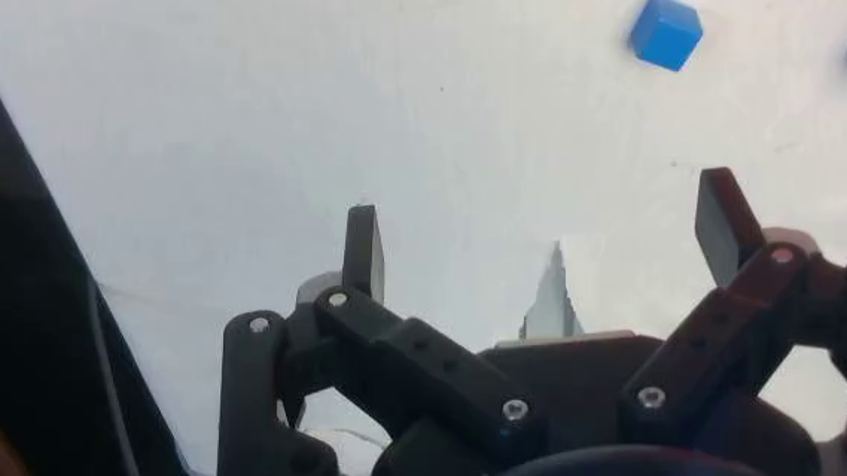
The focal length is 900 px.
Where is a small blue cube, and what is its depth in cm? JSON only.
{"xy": [667, 33], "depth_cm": 53.1}
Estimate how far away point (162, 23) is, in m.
0.56
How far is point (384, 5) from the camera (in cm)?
55.1
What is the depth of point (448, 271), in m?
0.71
